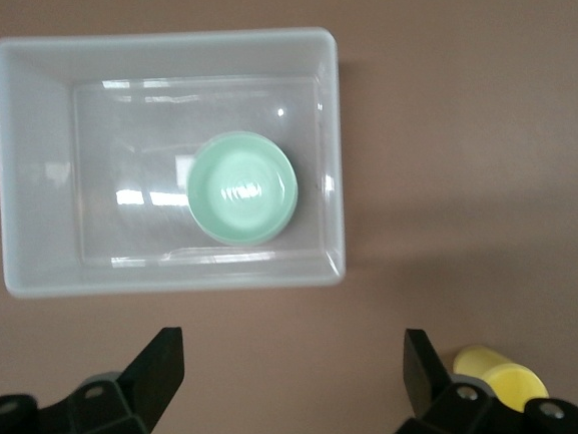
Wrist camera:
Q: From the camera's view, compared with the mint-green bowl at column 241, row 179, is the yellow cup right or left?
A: Right
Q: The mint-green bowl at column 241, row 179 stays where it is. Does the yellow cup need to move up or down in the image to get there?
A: Up
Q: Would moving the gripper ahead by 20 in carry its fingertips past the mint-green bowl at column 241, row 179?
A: Yes
